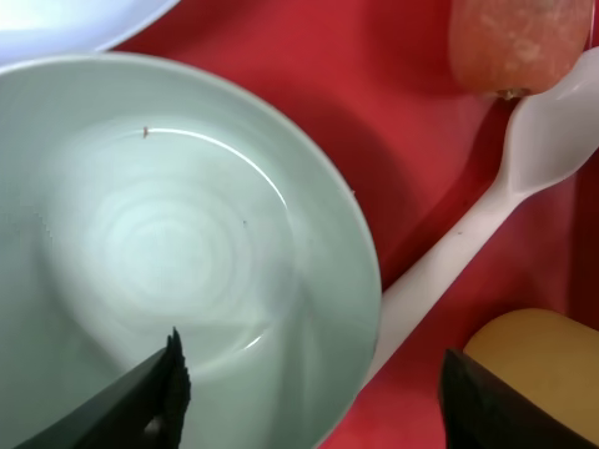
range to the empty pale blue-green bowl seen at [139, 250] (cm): 13.9
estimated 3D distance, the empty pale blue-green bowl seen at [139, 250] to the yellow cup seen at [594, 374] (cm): 14.5
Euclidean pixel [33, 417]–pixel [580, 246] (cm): 19.7
